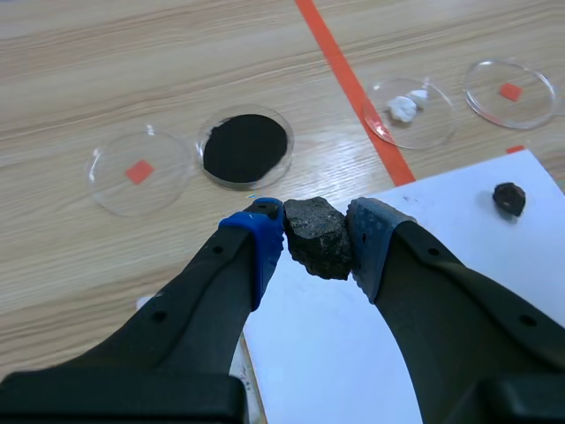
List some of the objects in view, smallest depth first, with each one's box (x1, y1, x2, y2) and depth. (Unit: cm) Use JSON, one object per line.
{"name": "white paper sheet", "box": [245, 151, 565, 424], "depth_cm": 24.2}
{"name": "clear petri dish", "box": [87, 125, 192, 216], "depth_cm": 31.1}
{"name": "clear petri dish", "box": [196, 104, 294, 191], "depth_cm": 31.5}
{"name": "black powder", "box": [203, 114, 288, 183], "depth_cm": 32.0}
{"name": "white cotton piece", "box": [387, 96, 418, 123], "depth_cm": 32.7}
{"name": "clear petri dish", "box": [364, 78, 456, 149], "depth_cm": 33.5}
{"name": "white cotton piece", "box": [406, 89, 428, 110], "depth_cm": 33.6}
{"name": "clear petri dish", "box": [464, 59, 559, 130], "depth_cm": 35.5}

